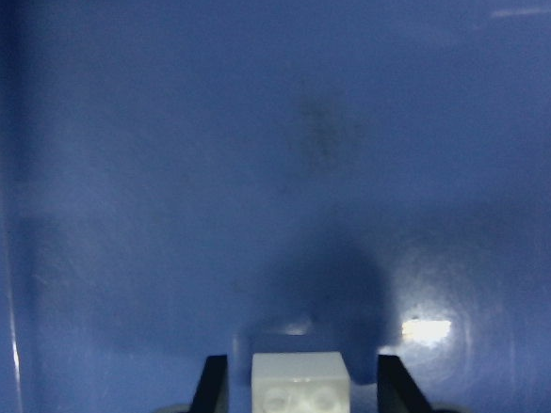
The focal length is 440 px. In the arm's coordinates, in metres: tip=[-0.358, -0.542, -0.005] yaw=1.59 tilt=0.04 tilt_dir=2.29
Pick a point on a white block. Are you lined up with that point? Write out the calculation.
White block: at (300, 389)
Going straight down, the gripper lands at: (306, 374)
Error right in the picture ~ -0.004 m
Error up in the picture ~ 0.002 m
Picture right, in the arm's axes = (cos(yaw), sin(yaw)) = (cos(1.59), sin(1.59)) = (-0.019, 1.000)
Picture up, in the arm's axes = (-sin(yaw), cos(yaw)) = (-1.000, -0.019)
Move = error right * picture right + error up * picture up = -0.004 * (-0.019, 1.000) + 0.002 * (-1.000, -0.019) = (-0.002, -0.004) m
New position = tip + move = (-0.358, -0.542) + (-0.002, -0.004) = (-0.360, -0.546) m
Distance to move = sqrt((-0.002)**2 + (-0.004)**2) = 0.004 m
Lined up (within 0.02 m)? 0.004 < 0.02, so yes
